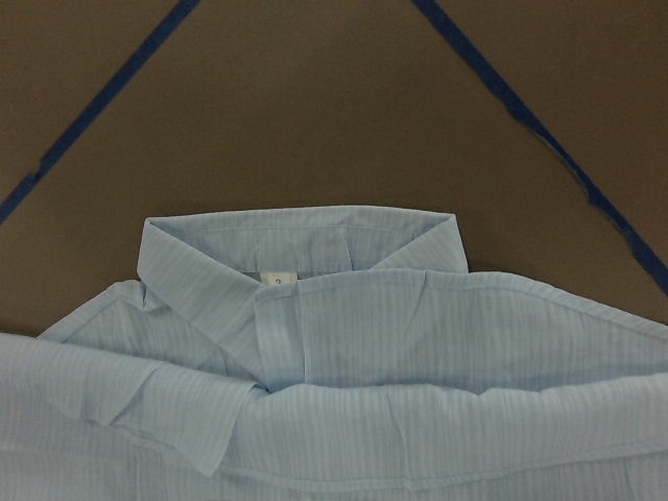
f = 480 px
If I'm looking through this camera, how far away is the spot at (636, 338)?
about 27.9 cm
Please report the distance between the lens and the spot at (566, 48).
about 27.2 cm
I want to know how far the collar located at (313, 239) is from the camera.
about 30.7 cm
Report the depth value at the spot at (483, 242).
about 29.2 cm
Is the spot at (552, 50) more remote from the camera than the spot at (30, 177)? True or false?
false
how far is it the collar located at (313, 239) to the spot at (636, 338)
about 19.9 cm
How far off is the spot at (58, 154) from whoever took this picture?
about 32.7 cm
